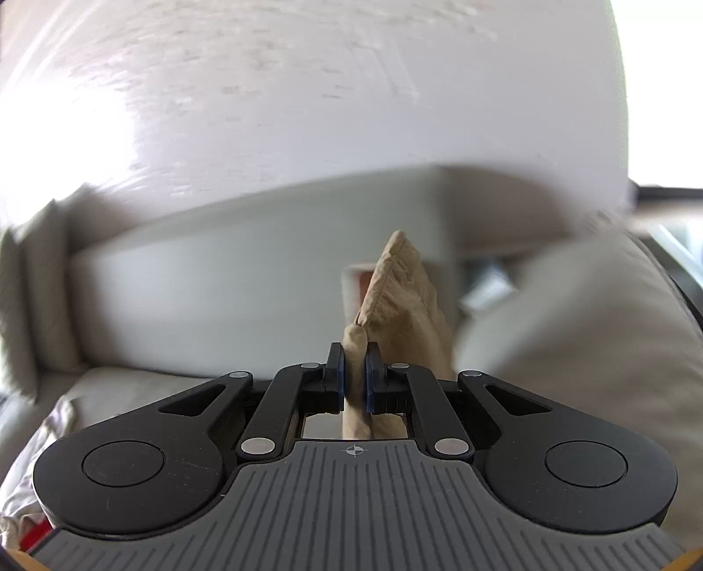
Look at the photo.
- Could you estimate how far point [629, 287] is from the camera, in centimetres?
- 26.3 cm
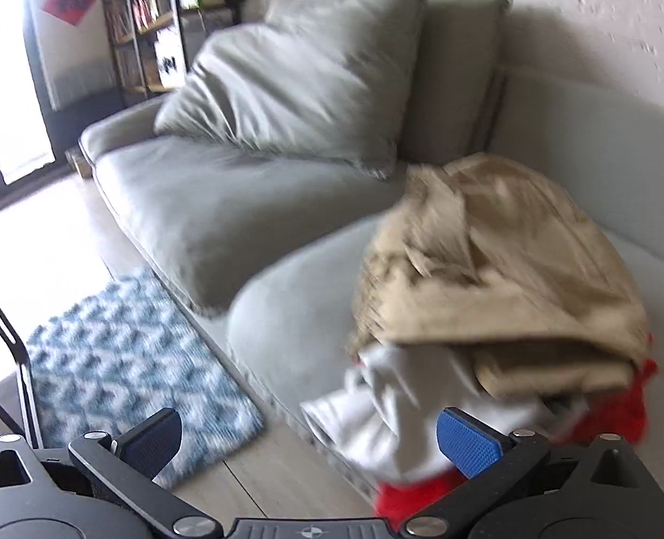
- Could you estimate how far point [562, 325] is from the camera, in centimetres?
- 19.4 cm
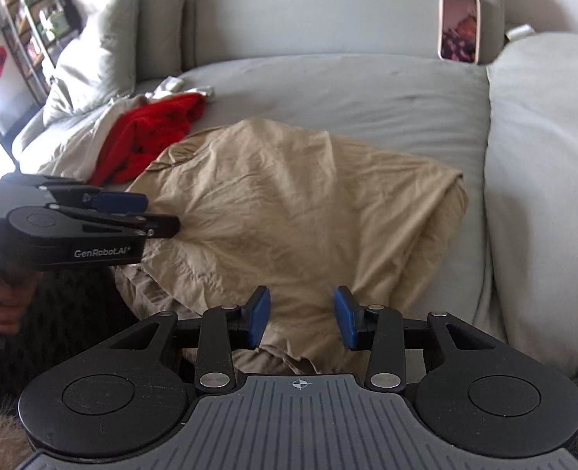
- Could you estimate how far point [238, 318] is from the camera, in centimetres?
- 9.4 cm
